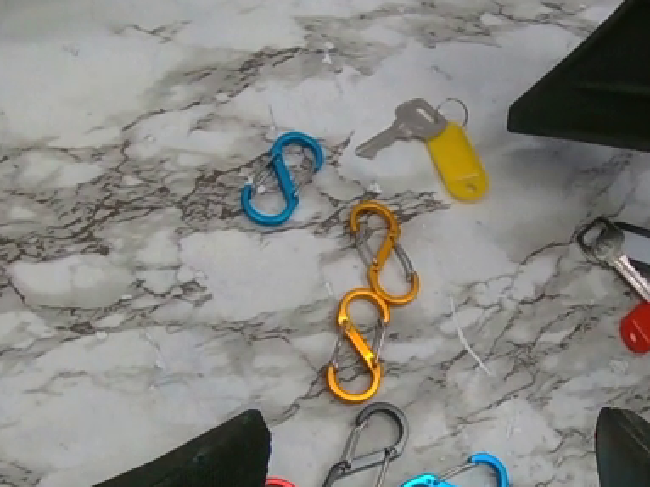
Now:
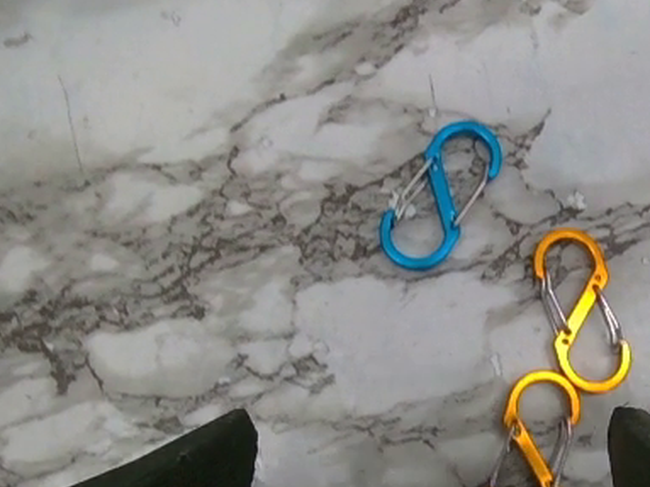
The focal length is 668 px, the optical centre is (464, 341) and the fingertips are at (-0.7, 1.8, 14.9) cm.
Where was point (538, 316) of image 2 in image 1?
[355, 258]
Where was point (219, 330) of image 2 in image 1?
[121, 262]
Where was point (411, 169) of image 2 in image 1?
[260, 162]
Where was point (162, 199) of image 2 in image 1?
[69, 171]
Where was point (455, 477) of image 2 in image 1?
[306, 361]
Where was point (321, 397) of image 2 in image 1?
[203, 309]
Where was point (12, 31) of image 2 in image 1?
out of view
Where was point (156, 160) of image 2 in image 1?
[63, 145]
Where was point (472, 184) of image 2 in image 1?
[303, 174]
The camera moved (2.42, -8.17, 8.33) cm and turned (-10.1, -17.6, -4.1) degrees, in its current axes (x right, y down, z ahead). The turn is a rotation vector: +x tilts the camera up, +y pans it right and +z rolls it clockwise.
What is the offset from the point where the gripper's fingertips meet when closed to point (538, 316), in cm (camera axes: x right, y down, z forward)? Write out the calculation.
Match in image 1: (355, 258)
Lens distortion: small
With the camera's turn undone = (355, 258) rotated by (10.1, 17.6, 4.1) degrees = (573, 133)
Shift in y = 133 - 316 = -183 px
Pixels from centre = 133 - 341 = -208 px
Depth = (focal length * move down - pixels from centre * move ahead) / shift = (668 * (-8.17) - (-208) * 8.33) / (-183) = (-5457.56 - (-1732.64)) / (-183) = -3724.92 / (-183) = 20.4 cm
Right of the camera = (x - centre x) * depth / focal length = (538 - 464) * 20.4 / 668 = 2.3 cm
Down from the camera = (y - centre y) * depth / focal length = (316 - 341) * 20.4 / 668 = -0.8 cm
Offset = (right, down, depth) - fingertips = (2.3, -0.8, 20.4) - (-0.7, 1.8, 14.9) = (3.0, -2.6, 5.5) cm
Between the fingers? no
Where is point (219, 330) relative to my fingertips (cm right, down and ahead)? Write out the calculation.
Match in image 1: (121, 262)
Lens distortion: small
With the camera's turn undone = (121, 262) rotated by (10.1, 17.6, 4.1) degrees = (354, 136)
Shift in y = 136 - 330 = -194 px
Pixels from centre = 136 - 341 = -205 px
Depth = (focal length * move down - pixels from centre * move ahead) / shift = (668 * (-8.17) - (-205) * 8.33) / (-194) = (-5457.56 - (-1707.65)) / (-194) = -3749.91 / (-194) = 19.3 cm
Right of the camera = (x - centre x) * depth / focal length = (219 - 464) * 19.3 / 668 = -7.1 cm
Down from the camera = (y - centre y) * depth / focal length = (330 - 341) * 19.3 / 668 = -0.3 cm
Offset = (right, down, depth) - fingertips = (-7.1, -0.3, 19.3) - (-0.7, 1.8, 14.9) = (-6.4, -2.1, 4.4) cm
Between the fingers? no
